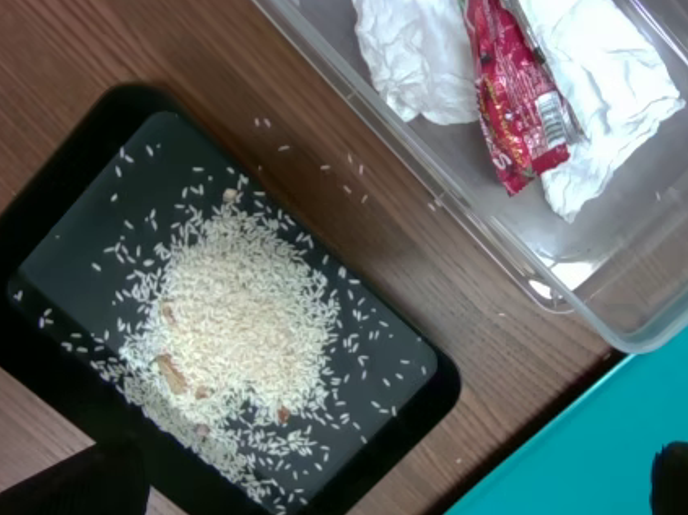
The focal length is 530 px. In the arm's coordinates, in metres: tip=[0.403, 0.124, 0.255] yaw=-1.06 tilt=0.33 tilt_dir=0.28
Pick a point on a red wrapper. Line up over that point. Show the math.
Red wrapper: pixel (526, 122)
Spot straight below the gripper: (371, 271)
Offset right in the picture ≈ 0.092 m
Offset up in the picture ≈ 0.095 m
Picture right, in the arm's axes = (cos(yaw), sin(yaw)) = (cos(-1.06), sin(-1.06)) = (0.489, -0.872)
Picture up, in the arm's axes = (-sin(yaw), cos(yaw)) = (0.872, 0.489)
Move = offset right × picture right + offset up × picture up = 0.092 × (0.489, -0.872) + 0.095 × (0.872, 0.489) = (0.128, -0.034) m
Goal = tip + move = (0.403, 0.124) + (0.128, -0.034) = (0.531, 0.090) m
Length of the move = √(0.128² + (-0.034)²) = 0.132 m
Lined up before moving (within 0.02 m)? 0.132 ≥ 0.02, so no
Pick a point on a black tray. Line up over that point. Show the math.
Black tray: pixel (135, 147)
Spot straight below the gripper: (371, 271)
Offset right in the picture ≈ -0.148 m
Offset up in the picture ≈ 0.080 m
Picture right, in the arm's axes = (cos(yaw), sin(yaw)) = (cos(-1.06), sin(-1.06)) = (0.489, -0.872)
Picture up, in the arm's axes = (-sin(yaw), cos(yaw)) = (0.872, 0.489)
Move = offset right × picture right + offset up × picture up = -0.148 × (0.489, -0.872) + 0.080 × (0.872, 0.489) = (-0.003, 0.168) m
Goal = tip + move = (0.403, 0.124) + (-0.003, 0.168) = (0.400, 0.292) m
Length of the move = √((-0.003)² + 0.168²) = 0.168 m
Lined up before moving (within 0.02 m)? 0.168 ≥ 0.02, so no
